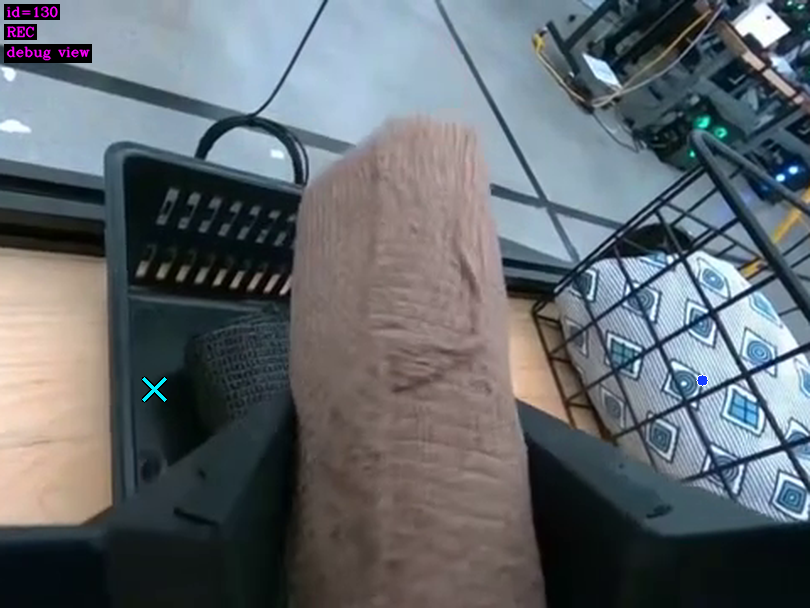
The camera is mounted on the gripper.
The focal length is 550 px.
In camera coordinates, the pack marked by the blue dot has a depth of 257 mm.
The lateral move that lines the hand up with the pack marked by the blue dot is 164 mm to the right.
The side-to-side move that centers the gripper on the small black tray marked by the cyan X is 66 mm to the left.
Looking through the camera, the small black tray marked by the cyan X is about 170 mm away.
